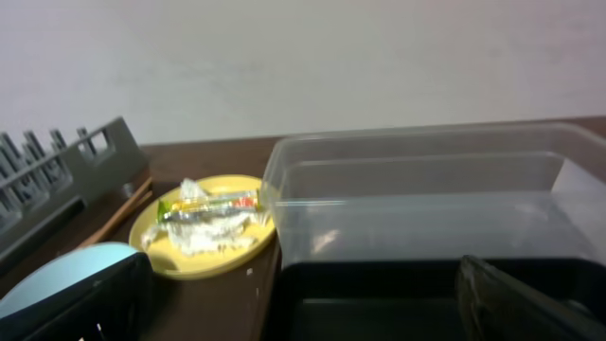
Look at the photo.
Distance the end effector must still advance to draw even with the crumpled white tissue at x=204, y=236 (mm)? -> 220 mm
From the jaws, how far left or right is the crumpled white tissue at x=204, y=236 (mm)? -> Left 113 mm
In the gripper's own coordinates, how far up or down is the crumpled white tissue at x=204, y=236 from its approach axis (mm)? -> Down 147 mm
